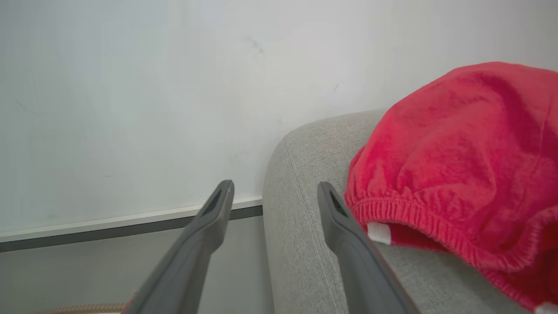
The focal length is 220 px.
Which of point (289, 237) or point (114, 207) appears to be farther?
point (114, 207)

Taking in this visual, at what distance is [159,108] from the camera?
1.354 ft

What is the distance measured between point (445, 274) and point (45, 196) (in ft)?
2.440

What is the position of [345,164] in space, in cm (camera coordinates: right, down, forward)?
(7.6, -1.1, 22.3)

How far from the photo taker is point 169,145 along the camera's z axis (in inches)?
18.20

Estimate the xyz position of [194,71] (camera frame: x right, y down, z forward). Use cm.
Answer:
(-14.4, -18.8, 38.4)

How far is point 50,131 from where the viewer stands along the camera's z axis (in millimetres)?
403

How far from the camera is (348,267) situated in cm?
7.0

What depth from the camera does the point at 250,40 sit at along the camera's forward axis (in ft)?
1.207

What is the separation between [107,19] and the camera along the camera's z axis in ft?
1.045

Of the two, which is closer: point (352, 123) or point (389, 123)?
point (389, 123)

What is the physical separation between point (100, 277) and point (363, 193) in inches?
24.63

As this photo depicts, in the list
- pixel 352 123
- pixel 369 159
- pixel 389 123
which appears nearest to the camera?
pixel 369 159

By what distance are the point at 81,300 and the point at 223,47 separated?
0.596 meters

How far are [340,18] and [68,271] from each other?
816 mm

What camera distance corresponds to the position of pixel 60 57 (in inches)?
13.20

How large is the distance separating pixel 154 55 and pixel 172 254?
408 millimetres

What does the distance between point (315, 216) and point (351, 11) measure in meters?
0.381

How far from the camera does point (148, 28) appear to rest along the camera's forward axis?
33.5cm

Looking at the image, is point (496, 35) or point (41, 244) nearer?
point (496, 35)

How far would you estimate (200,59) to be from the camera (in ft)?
1.227

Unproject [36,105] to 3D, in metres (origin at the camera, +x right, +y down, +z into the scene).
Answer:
(-0.435, -0.127, 0.371)

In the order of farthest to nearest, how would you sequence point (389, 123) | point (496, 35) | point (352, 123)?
point (496, 35) > point (352, 123) > point (389, 123)
